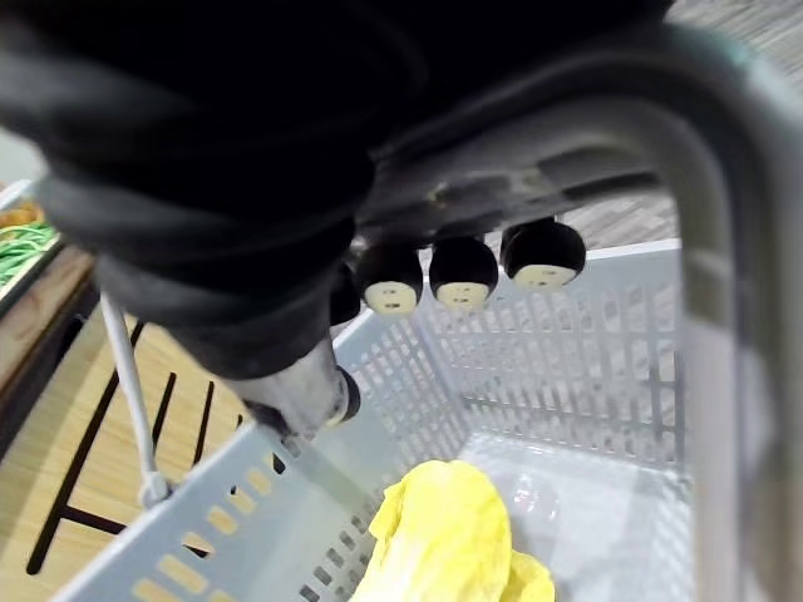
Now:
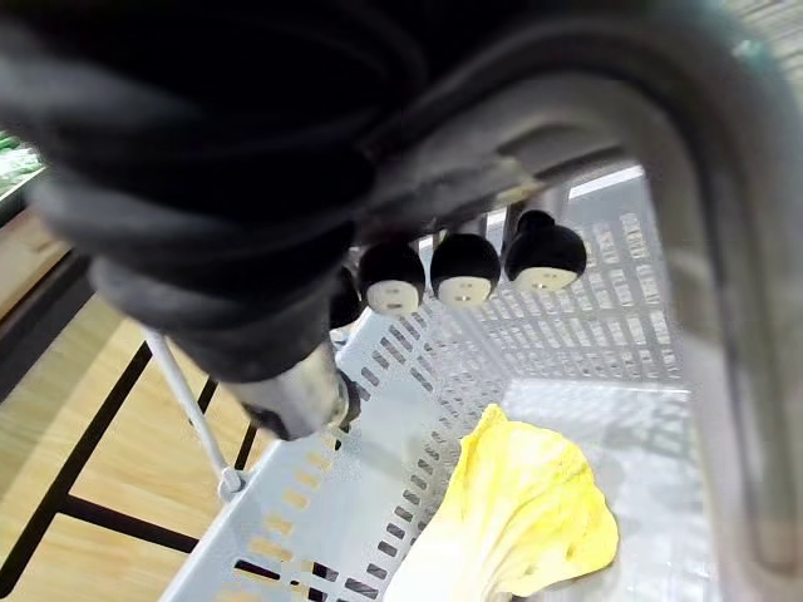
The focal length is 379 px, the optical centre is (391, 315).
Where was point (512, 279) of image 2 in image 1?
on the gripper
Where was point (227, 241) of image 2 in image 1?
on the gripper
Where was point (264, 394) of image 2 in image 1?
on the gripper
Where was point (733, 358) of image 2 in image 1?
on the gripper
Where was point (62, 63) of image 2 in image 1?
on the gripper
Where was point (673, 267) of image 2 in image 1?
on the gripper
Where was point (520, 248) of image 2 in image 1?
on the gripper
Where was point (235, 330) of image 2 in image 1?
on the gripper
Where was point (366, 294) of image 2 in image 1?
on the gripper
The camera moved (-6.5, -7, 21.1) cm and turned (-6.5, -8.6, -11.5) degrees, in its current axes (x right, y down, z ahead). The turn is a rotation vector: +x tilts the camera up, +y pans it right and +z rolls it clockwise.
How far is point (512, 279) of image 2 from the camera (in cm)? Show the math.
In image 1: it moves with the camera, so can't triangulate
Depth by eye ≈ 11.6 cm
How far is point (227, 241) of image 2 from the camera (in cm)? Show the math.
In image 1: it moves with the camera, so can't triangulate
Depth by eye ≈ 5.2 cm
